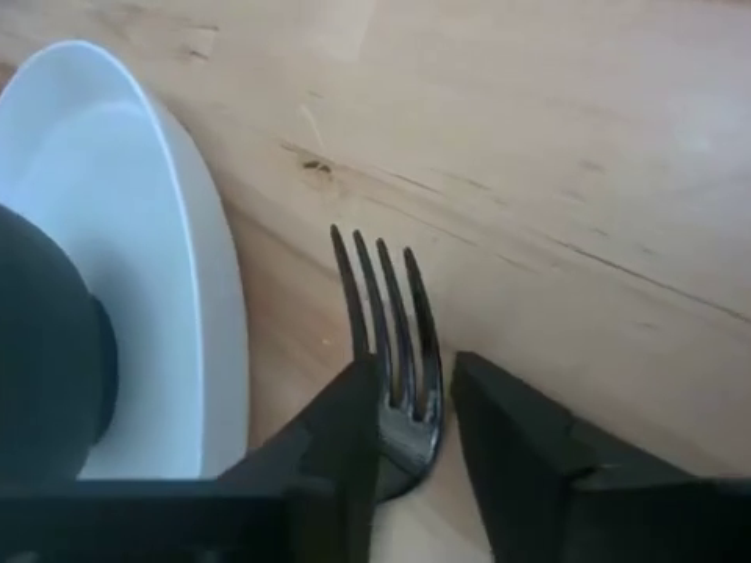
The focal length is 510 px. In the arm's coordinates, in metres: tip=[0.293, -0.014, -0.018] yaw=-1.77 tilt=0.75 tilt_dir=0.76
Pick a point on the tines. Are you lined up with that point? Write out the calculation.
Tines: pixel (384, 305)
Going straight down, the gripper lands at: (418, 371)
Error right in the picture ≈ -0.009 m
Error up in the picture ≈ 0.014 m
Picture right, in the arm's axes = (cos(yaw), sin(yaw)) = (cos(-1.77), sin(-1.77)) = (-0.198, -0.980)
Picture up, in the arm's axes = (-sin(yaw), cos(yaw)) = (0.980, -0.198)
Move = error right × picture right + error up × picture up = -0.009 × (-0.198, -0.980) + 0.014 × (0.980, -0.198) = (0.016, 0.006) m
New position = tip + move = (0.293, -0.014) + (0.016, 0.006) = (0.309, -0.008) m
Length of the move = √(0.016² + 0.006²) = 0.017 m
Lined up (within 0.02 m)? 0.017 < 0.02, so yes
